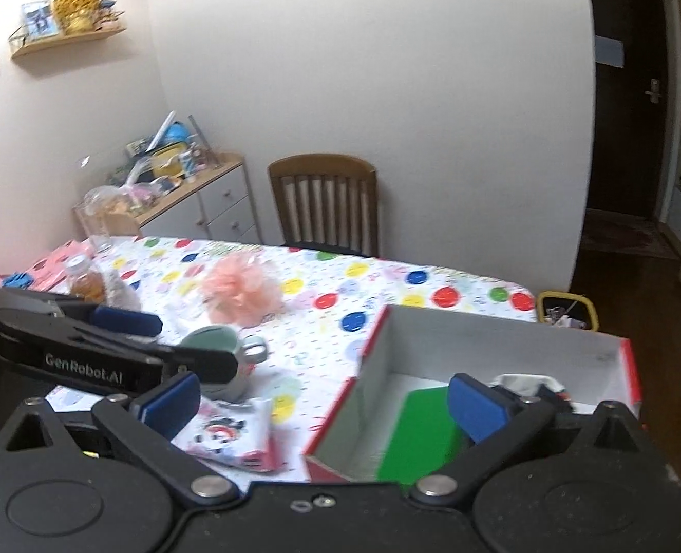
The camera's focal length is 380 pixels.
* **Euclidean distance the spot at (459, 99) to the spot at (102, 77) (cm):** 121.8
* **larger camera distance the spot at (106, 97) or the spot at (531, 9):** spot at (106, 97)
* **depth reading for the spot at (230, 25) (cm):** 111.4
* **distance camera to the spot at (156, 71) (cm):** 126.9
* **closer to camera (the spot at (102, 77) vs the spot at (155, 394)):** spot at (155, 394)
* **the spot at (459, 99) observed depth (cm):** 104.3
* **Euclidean distance the spot at (230, 25) to the spot at (531, 9) (cm):** 99.8
